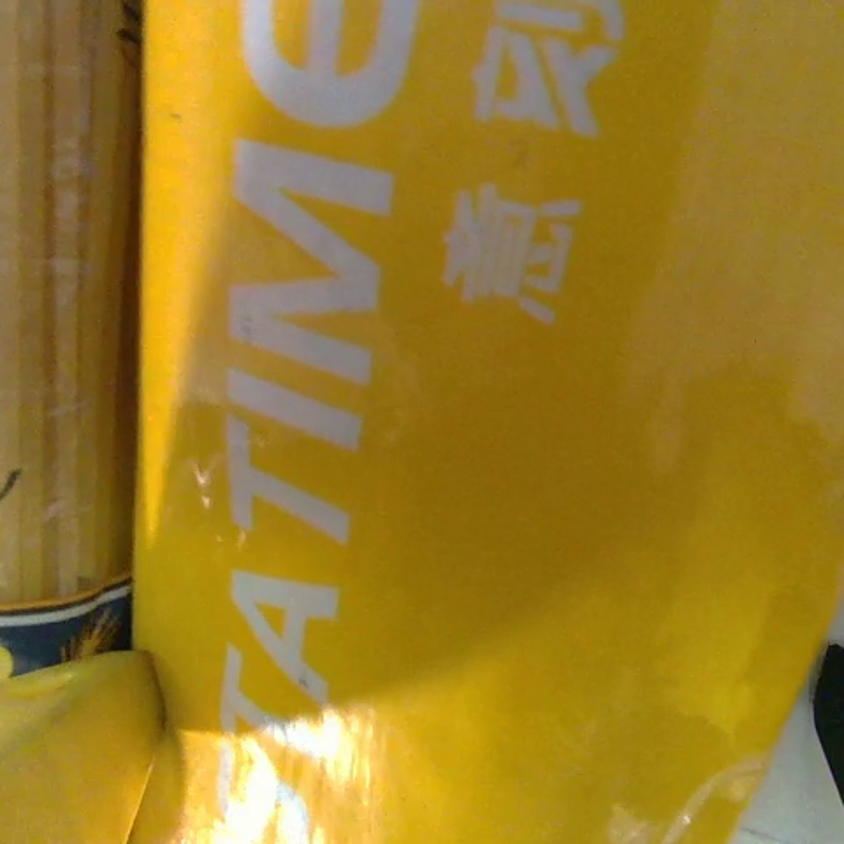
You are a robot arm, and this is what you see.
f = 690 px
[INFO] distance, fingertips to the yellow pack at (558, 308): 5.9 centimeters.
